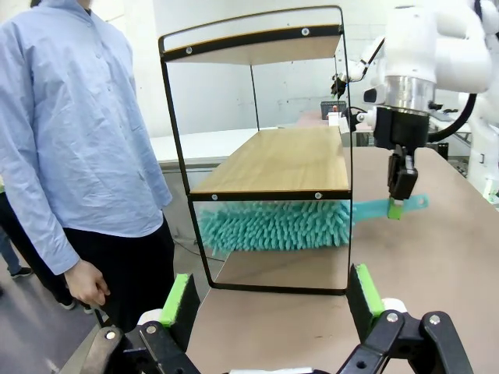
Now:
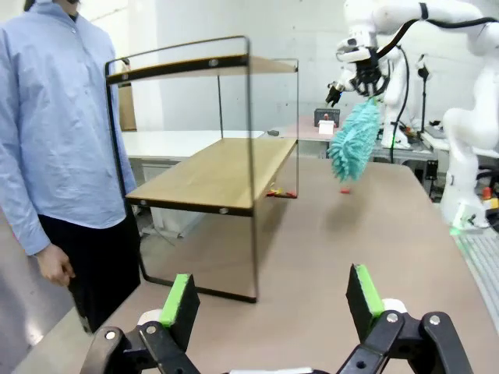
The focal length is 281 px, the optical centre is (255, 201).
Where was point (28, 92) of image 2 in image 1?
[45, 89]
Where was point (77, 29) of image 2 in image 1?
[93, 23]
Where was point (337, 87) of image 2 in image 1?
[342, 78]
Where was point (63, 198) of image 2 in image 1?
[92, 206]
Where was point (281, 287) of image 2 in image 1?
hidden
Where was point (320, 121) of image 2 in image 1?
[329, 114]
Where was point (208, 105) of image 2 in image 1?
[211, 108]
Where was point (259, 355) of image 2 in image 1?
hidden
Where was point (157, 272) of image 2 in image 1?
[221, 277]
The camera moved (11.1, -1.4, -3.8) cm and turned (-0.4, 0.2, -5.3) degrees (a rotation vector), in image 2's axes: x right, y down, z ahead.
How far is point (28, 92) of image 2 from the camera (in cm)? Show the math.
Match in image 1: (45, 89)
Lens distortion: too large to triangulate
Depth by eye ≈ 42.1 cm
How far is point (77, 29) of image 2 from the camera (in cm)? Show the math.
Match in image 1: (93, 23)
Lens distortion: too large to triangulate
Depth by eye ≈ 52.4 cm
